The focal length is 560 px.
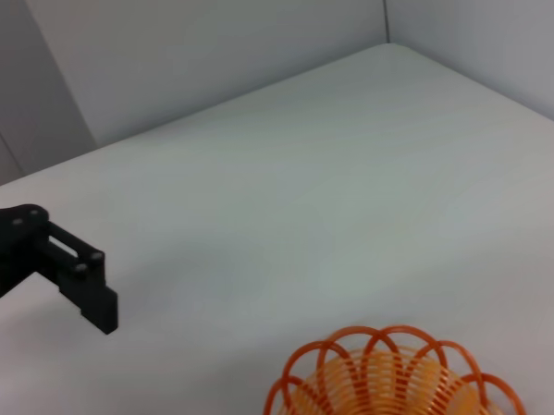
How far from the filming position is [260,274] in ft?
1.402

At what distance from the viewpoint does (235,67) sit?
68.8 cm

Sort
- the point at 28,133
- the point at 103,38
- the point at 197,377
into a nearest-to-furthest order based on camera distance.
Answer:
the point at 197,377
the point at 103,38
the point at 28,133

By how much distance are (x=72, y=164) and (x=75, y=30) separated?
14.7cm

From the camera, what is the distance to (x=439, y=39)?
0.633 metres

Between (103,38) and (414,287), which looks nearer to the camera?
(414,287)

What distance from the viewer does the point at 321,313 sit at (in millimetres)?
381

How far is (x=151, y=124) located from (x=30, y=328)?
32.3 centimetres

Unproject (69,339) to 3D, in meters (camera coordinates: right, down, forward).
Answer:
(-0.153, 0.098, 0.418)

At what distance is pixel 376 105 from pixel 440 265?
0.254 metres

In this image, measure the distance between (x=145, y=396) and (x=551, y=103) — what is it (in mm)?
425

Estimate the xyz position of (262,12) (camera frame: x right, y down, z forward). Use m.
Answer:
(-0.017, -0.230, 0.664)

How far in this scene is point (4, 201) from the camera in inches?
24.20

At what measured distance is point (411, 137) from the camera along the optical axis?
1.741 ft

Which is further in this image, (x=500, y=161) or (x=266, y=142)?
(x=266, y=142)

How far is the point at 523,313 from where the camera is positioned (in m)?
0.344

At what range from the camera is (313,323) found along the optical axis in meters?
0.376

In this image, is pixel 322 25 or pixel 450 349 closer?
pixel 450 349

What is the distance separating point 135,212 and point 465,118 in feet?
1.073

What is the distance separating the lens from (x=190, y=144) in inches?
24.51

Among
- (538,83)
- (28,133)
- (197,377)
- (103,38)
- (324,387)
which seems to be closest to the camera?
(324,387)

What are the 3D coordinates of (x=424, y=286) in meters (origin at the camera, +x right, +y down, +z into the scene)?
(0.100, 0.054, 0.379)

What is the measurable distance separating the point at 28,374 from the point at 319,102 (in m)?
0.401
